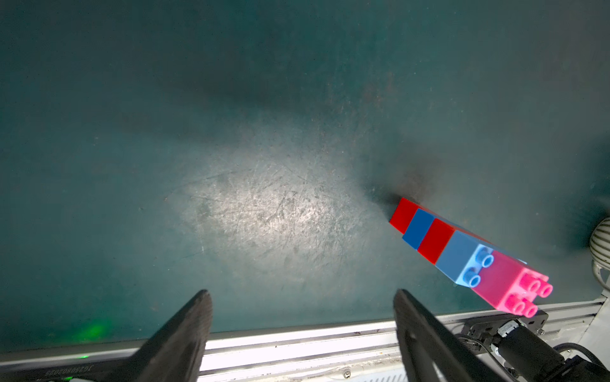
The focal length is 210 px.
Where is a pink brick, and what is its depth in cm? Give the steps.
Position in the image: (511, 284)
Endpoints: (500, 310), (525, 264)
Size in the image = √((525 − 500)² + (310 − 264)²) = 52 px
True size ≈ 3.2 cm
Depth = focal length × true size ÷ size in the image = 210 × 3.2 ÷ 52 = 12.9 cm
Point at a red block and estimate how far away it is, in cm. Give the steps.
Position in the image: (405, 211)
Endpoints: (396, 228), (411, 201)
Size in the image = √((411 − 396)² + (228 − 201)²) = 31 px
True size ≈ 3.1 cm
Depth = focal length × true size ÷ size in the image = 210 × 3.1 ÷ 31 = 21.0 cm
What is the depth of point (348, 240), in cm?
23.1
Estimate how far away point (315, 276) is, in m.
0.23
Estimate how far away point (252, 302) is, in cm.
22.4
